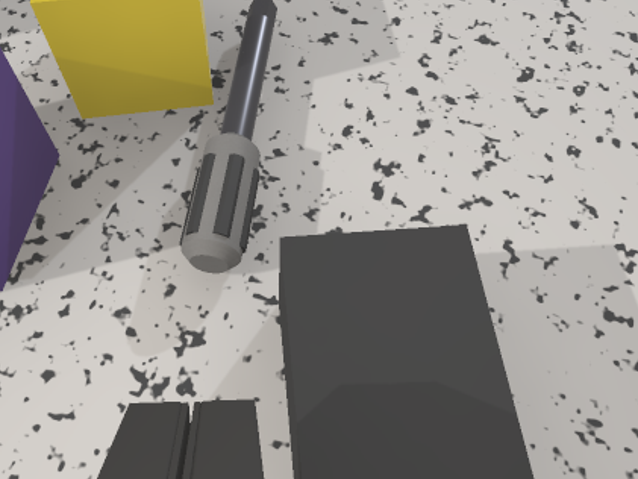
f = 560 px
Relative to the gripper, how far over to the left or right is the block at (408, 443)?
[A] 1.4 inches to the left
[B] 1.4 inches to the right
[B]
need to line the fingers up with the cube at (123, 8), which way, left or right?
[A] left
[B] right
[A]
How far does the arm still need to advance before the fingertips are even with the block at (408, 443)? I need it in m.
0.012 metres
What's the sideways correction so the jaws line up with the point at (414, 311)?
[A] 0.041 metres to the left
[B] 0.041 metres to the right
[B]
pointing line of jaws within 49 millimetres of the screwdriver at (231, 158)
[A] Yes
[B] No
[A]
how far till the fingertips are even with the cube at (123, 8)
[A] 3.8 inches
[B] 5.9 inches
[A]
